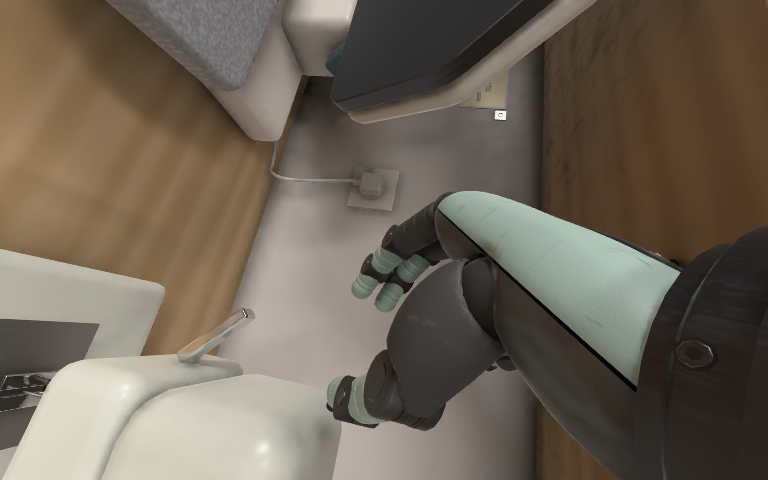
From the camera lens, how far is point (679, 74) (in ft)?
0.75

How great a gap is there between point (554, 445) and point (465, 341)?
38.8 cm

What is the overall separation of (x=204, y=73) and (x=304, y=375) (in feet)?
1.35

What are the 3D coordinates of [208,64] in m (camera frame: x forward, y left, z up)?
(0.280, 0.168, 0.168)

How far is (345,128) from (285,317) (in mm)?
384

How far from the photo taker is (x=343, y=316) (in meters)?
0.48

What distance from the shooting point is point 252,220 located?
524mm

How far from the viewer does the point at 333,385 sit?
5.39 inches

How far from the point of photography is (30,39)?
22.4 cm

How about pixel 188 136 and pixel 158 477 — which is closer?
pixel 158 477

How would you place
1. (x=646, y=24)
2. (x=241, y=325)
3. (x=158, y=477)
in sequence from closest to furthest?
1. (x=158, y=477)
2. (x=241, y=325)
3. (x=646, y=24)

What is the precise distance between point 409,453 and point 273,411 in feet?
1.16

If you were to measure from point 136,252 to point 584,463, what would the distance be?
0.51 m

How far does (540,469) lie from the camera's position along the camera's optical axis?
1.212 feet

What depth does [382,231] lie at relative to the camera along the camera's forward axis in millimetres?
516

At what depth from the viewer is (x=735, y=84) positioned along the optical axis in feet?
0.59

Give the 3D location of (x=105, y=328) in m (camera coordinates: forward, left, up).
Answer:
(0.239, 0.228, -0.072)

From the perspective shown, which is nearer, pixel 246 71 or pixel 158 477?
pixel 158 477

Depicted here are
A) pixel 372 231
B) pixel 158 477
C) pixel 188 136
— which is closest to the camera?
pixel 158 477

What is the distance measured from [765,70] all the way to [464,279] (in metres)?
0.24

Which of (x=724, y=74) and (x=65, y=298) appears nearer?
(x=724, y=74)

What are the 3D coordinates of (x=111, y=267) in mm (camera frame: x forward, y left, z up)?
(303, 282, -28)

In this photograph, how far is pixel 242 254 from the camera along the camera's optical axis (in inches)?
20.03
